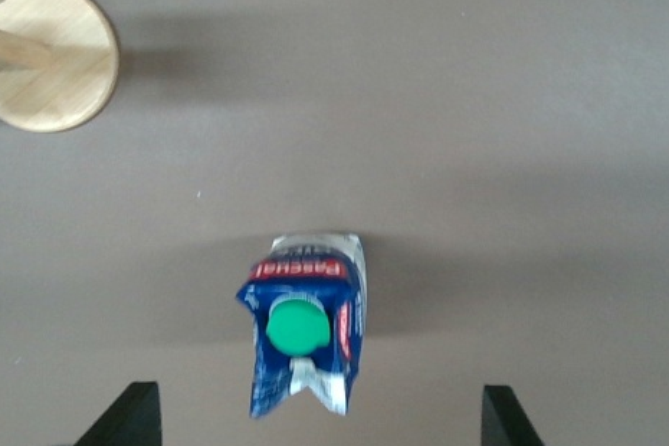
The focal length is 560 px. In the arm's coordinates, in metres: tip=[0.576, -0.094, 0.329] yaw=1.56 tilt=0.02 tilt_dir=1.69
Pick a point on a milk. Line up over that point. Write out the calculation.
Milk: pixel (302, 322)
Spot straight below the gripper: (331, 295)
Offset right in the image ≈ -0.016 m
Offset up in the image ≈ -0.012 m
Image right, in the arm's axes = (cos(yaw), sin(yaw)) = (cos(1.56), sin(1.56)) = (0.011, 1.000)
Image up, in the arm's axes = (-sin(yaw), cos(yaw)) = (-1.000, 0.011)
Move = offset right × image right + offset up × image up = -0.016 × (0.011, 1.000) + (-0.012) × (-1.000, 0.011) = (0.012, -0.016) m
New position = tip + move = (0.576, -0.094) + (0.012, -0.016) = (0.588, -0.110) m
Distance to move = √(0.012² + (-0.016)²) = 0.02000 m
Lined up to begin with (within 0.02 m)? 0.02000 ≥ 0.02, so no
